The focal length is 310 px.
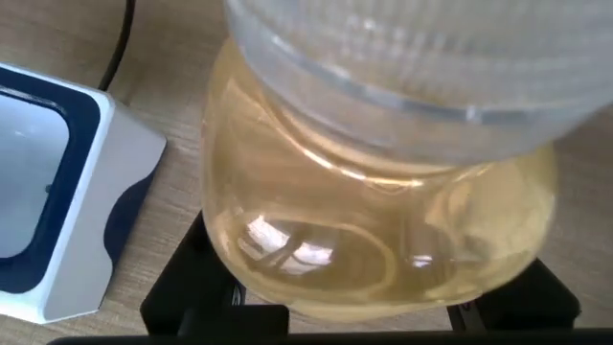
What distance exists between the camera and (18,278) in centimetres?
12.9

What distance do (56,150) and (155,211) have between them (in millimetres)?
66

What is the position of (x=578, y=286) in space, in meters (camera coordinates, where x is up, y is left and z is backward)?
(-0.078, -0.182, -0.209)

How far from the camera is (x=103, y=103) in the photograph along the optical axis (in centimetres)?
14.3

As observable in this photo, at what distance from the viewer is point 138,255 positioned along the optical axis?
18.8 cm

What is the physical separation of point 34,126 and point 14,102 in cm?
1.5

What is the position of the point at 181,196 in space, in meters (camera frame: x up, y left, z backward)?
(-0.017, 0.080, -0.200)

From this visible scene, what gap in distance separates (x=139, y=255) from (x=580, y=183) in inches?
12.19

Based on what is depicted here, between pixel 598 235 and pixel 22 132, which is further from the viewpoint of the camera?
pixel 598 235

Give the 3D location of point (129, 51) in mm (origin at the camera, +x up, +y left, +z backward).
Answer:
(85, 126, -221)

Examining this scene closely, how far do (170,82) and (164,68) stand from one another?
0.041ft

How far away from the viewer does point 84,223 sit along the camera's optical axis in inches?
5.75

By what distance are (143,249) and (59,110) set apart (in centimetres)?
9.1

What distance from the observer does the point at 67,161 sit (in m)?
0.14

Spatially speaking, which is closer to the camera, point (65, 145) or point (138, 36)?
point (65, 145)

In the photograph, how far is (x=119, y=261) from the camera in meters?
0.18

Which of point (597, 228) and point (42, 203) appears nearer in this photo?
point (42, 203)

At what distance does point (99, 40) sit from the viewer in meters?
0.22

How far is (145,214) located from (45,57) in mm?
134

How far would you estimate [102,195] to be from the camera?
153 mm

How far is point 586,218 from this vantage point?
0.23 metres
